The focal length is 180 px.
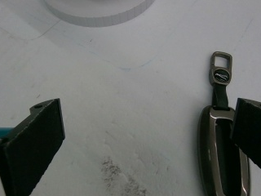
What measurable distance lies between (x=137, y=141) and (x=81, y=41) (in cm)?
13.6

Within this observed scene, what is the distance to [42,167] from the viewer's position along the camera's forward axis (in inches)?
2.95

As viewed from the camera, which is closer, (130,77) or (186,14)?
(130,77)

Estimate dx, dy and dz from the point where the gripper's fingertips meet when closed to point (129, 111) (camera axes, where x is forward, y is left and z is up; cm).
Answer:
(6.8, 0.8, -0.7)

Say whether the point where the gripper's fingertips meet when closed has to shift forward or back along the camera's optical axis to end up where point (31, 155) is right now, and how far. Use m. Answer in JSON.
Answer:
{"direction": "back", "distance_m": 0.045}

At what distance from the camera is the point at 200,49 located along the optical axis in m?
0.206

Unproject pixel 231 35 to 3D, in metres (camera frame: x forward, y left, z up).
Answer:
(0.212, -0.120, 0.075)

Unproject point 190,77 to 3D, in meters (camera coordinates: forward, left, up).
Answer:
(0.193, -0.065, 0.022)

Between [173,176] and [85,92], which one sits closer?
[173,176]

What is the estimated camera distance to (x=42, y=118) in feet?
0.253

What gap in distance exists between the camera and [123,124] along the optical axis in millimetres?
176

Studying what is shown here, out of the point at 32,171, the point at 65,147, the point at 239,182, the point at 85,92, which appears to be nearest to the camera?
the point at 32,171

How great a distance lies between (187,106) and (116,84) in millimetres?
77

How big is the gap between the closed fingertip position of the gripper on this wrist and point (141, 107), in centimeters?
7.0

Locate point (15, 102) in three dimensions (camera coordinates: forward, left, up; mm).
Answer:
(186, 123, -5)

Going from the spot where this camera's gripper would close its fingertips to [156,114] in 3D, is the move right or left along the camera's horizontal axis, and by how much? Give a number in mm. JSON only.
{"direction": "right", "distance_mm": 19}

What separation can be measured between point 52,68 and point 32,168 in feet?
0.507

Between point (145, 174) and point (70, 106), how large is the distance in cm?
10.0

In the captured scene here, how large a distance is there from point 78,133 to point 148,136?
68 millimetres

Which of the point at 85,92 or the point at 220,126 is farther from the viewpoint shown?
the point at 85,92

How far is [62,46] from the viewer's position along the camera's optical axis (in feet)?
0.694

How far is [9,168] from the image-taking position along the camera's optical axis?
2.23 inches

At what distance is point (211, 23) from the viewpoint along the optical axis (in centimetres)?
22.0

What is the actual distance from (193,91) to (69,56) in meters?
0.145

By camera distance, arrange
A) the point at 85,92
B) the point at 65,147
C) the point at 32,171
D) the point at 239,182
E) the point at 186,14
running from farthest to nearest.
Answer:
the point at 186,14, the point at 85,92, the point at 65,147, the point at 239,182, the point at 32,171

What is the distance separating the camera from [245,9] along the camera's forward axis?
0.745 feet

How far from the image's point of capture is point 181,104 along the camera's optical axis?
18.2 centimetres
